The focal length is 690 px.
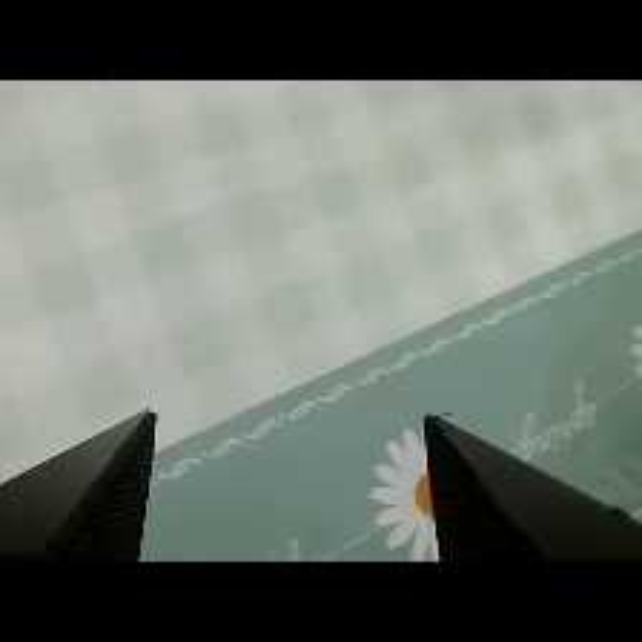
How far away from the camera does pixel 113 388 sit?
50.3cm

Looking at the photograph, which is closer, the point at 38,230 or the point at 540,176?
the point at 38,230

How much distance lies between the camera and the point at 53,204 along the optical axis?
19.84 inches

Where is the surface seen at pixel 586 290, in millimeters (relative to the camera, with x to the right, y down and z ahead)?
(277, -40, 664)

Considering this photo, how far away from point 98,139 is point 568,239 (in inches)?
17.31

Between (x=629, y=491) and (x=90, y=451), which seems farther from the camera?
(x=629, y=491)

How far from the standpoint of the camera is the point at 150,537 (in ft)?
1.628

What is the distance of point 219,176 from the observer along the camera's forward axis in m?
0.550

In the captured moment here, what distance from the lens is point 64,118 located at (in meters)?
0.512

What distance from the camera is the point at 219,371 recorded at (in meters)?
0.531

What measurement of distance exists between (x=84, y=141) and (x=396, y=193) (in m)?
0.263

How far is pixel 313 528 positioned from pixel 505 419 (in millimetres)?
203

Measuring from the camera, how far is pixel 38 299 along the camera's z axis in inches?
19.43

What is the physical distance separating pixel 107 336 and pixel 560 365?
410 mm

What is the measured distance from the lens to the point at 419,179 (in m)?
0.614

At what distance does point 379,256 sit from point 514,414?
18.8 cm

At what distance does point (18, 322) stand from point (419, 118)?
1.256 feet

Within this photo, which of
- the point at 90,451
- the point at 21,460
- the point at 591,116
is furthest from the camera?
the point at 591,116

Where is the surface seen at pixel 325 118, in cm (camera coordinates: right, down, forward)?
(2.2, -18.2, 58.7)

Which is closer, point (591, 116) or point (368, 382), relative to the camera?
point (368, 382)

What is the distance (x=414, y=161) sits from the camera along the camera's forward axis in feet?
2.013

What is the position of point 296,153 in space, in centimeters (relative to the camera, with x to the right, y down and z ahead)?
(-0.2, -14.9, 57.5)

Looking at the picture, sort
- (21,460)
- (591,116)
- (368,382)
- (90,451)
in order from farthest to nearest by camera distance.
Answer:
(591,116), (368,382), (21,460), (90,451)
